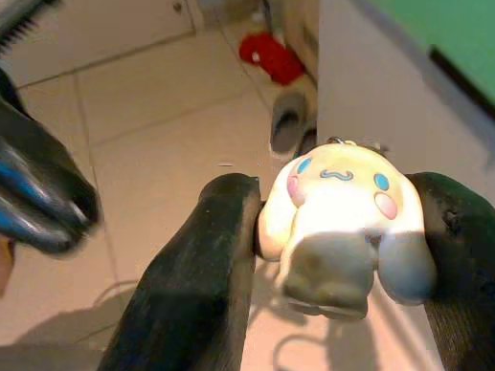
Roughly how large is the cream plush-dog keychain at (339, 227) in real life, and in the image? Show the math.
Actual size ≈ 3.8 cm
Edge pixels: (319, 146), (363, 317)
Apparent size = √((363 − 319)² + (317 − 146)²) = 177 px
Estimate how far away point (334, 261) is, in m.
0.070
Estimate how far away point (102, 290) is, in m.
0.880
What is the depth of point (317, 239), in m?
0.071
